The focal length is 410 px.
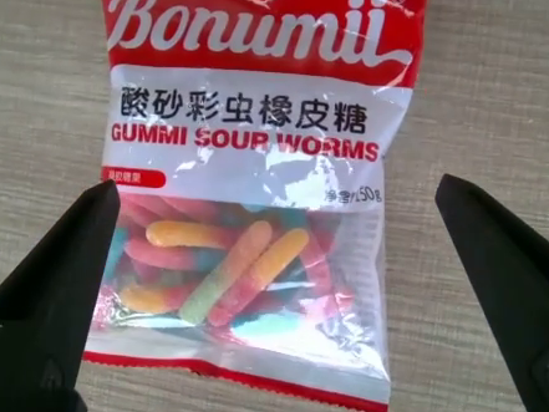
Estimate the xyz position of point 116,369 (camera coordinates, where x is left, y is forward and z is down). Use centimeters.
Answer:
(7.1, 17.5, 7.3)

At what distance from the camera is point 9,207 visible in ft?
0.59

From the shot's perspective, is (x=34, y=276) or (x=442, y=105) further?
(x=442, y=105)

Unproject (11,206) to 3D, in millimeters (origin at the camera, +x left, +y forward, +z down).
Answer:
(122, 179, 0)

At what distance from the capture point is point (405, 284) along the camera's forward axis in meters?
0.17

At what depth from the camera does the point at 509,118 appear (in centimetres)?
16.4

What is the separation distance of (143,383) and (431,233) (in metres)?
0.14

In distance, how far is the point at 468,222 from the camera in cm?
10.5

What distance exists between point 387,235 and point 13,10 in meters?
0.20

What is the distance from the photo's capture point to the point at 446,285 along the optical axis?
16.5 centimetres

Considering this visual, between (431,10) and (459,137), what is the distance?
52 millimetres

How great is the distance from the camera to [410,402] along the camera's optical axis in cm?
16.6

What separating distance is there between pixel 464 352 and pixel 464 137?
0.09m

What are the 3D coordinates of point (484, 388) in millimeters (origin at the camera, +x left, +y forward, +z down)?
(-83, 164, 72)

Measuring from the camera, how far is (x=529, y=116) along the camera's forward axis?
0.537ft

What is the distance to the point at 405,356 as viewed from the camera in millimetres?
166

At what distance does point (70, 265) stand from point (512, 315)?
9.4cm

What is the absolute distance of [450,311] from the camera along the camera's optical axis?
0.542 feet

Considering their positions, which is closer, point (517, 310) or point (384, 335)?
point (517, 310)

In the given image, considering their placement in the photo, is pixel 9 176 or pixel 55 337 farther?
pixel 9 176

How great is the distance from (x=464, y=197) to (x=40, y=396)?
10.3 cm
